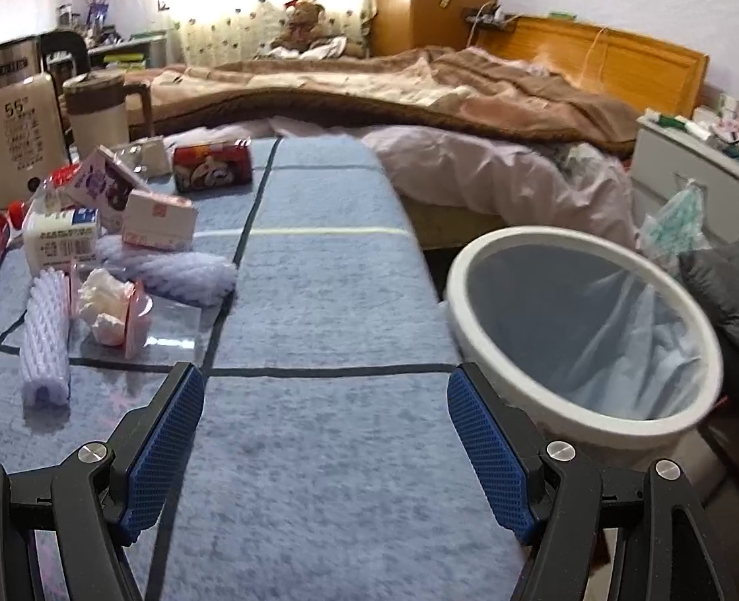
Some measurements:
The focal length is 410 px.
i need the depth for the white bin near <584, 338>
Say it as you would aloud. Thirty-seven centimetres
What's nearer the camera in this picture, point <292, 286> or point <253, 87>? Point <292, 286>
Estimate the camera's range to point <537, 319>. Say it as you would aloud. Thirty-eight centimetres
What is the direct line distance between point <506, 142> and point <313, 287>? Say it as you would aloud. Sixty-nine centimetres
With point <141, 403> as zero, what's the depth of point <506, 142>? Say it as you would aloud. Sixty-one centimetres
How far is point <180, 294> from me, looking through this camera? Say it as you would aloud. Twenty-five centimetres
What distance is point <313, 287> from the camera at? Say it as you would aloud. Twenty-eight centimetres
What distance is there between the white bin near <584, 338> and point <180, 294>? Say it as you would aloud. Thirty-seven centimetres
